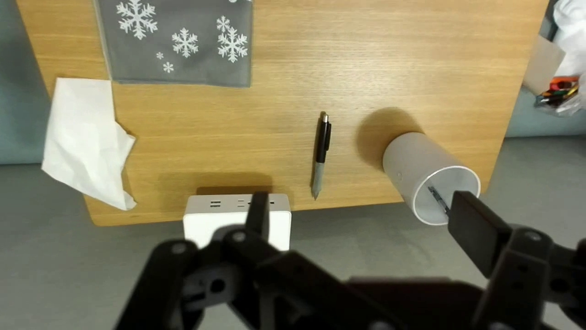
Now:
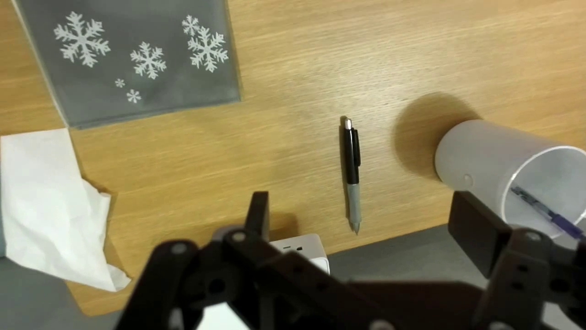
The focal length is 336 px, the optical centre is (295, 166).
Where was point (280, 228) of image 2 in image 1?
[258, 186]
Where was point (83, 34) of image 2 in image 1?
[139, 13]
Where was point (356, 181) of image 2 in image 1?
[322, 161]
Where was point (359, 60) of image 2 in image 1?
[343, 73]
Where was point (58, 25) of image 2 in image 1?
[121, 3]
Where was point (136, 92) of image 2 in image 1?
[171, 65]
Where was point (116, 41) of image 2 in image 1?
[163, 24]
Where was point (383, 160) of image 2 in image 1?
[346, 149]
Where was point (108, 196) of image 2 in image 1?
[133, 138]
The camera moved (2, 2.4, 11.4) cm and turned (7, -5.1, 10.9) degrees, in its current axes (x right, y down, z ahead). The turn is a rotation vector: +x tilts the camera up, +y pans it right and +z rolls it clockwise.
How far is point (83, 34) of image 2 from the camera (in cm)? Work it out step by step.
Same point in image 1: (139, 13)
Lens distortion: small
With the camera's turn undone = (139, 13) rotated by (-7, 5.1, -10.9) degrees = (159, 91)
Parallax in x = 159 - 83 = 76 px
Pixels from centre = 159 - 295 = -136 px
Depth = (focal length · move right - pixels from centre · move ahead) / parallax = (336 · 2 - (-136) · 11.4) / 76 = (672 - (-1550.4)) / 76 = 2222.4 / 76 = 29.2 cm
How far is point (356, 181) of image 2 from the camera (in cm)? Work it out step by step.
Same point in image 1: (322, 161)
Lens distortion: small
With the camera's turn undone = (322, 161) rotated by (-7, 5.1, -10.9) degrees = (355, 194)
Parallax in y = 194 - 181 = 13 px
Pixels from centre = 194 - 166 = 28 px
Depth = (focal length · move down - pixels from centre · move ahead) / parallax = (336 · 2.4 - 28 · 11.4) / 13 = (806.4 - 319.2) / 13 = 487.2 / 13 = 37.5 cm
